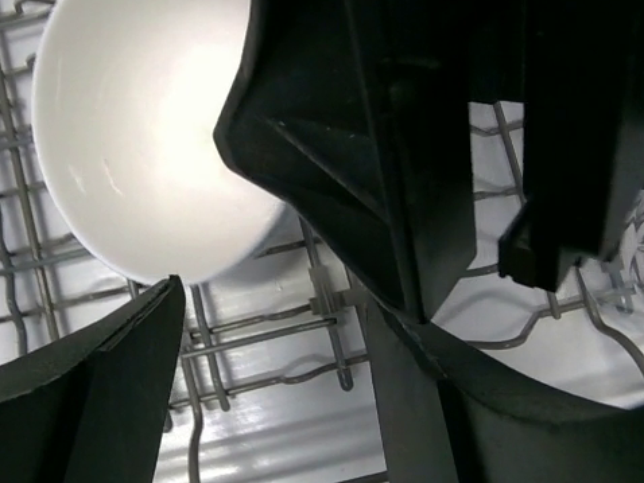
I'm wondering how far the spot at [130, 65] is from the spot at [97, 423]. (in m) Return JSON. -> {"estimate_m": 0.14}
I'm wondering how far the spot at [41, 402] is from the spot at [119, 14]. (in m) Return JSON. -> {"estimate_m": 0.15}
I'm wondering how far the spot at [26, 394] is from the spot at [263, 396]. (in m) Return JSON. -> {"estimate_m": 0.19}
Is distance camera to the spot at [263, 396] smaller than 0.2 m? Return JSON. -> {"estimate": false}
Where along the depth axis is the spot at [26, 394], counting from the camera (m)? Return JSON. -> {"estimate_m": 0.07}
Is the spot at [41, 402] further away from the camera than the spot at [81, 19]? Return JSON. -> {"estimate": false}
